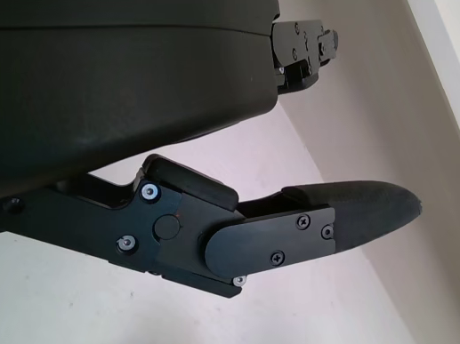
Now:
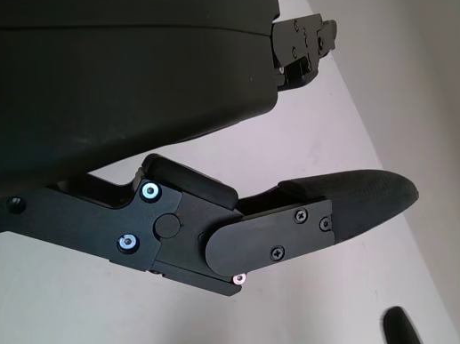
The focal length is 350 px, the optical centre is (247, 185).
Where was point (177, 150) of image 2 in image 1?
hidden
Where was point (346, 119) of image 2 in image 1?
[290, 142]
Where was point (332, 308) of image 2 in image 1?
[290, 321]
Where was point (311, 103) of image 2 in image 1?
[256, 129]
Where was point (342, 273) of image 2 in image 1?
[297, 286]
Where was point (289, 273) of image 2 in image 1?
[247, 290]
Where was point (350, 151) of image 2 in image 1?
[295, 171]
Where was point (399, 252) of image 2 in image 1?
[349, 262]
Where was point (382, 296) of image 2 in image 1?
[336, 305]
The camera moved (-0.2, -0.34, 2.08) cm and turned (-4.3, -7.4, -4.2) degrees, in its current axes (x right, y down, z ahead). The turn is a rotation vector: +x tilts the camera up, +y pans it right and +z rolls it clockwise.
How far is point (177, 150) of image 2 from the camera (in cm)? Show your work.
In image 1: hidden, so can't triangulate
Estimated depth ≈ 25.5 cm
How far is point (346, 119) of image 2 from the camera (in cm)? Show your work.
In image 1: (290, 142)
Lens distortion: small
With the camera's turn undone = (290, 142) rotated by (4.3, 7.4, 4.2) degrees = (342, 119)
Disparity in x = 342 - 346 = -4 px, too small to triangulate
Estimated depth ≈ 51.1 cm
